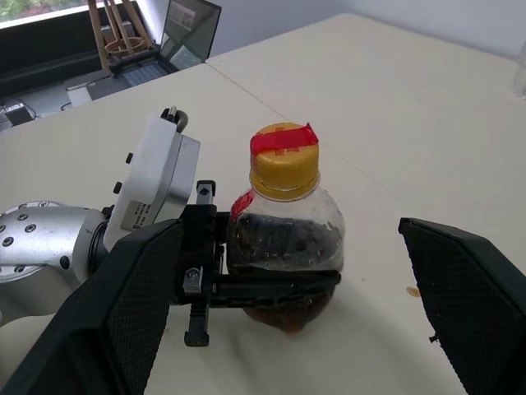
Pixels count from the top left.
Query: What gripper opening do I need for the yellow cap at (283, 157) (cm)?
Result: Around 2.8 cm across.
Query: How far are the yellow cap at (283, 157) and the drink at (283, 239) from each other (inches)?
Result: Straight line: 1.9 in.
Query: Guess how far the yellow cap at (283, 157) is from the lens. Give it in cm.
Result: It's roughly 12.9 cm from the lens.
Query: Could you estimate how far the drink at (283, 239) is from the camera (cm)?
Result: 16.2 cm from the camera.
